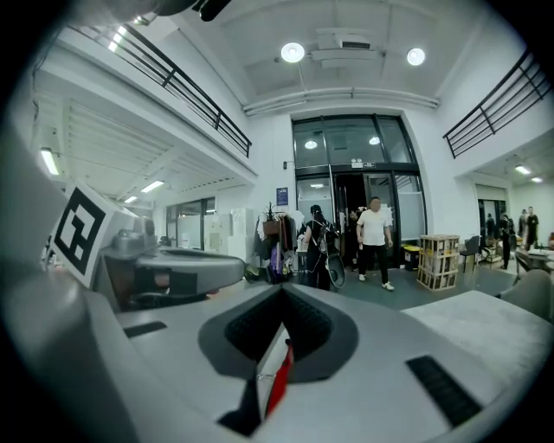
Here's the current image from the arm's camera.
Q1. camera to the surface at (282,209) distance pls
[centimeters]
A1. 308.5 cm, roughly.

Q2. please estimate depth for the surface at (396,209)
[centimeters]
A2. 263.1 cm.

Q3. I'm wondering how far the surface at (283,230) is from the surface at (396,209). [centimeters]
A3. About 284.7 cm.

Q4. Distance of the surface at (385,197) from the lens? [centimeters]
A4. 275.6 cm, roughly.

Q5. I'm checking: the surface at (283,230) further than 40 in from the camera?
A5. Yes

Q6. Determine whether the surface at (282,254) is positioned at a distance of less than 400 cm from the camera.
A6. Yes

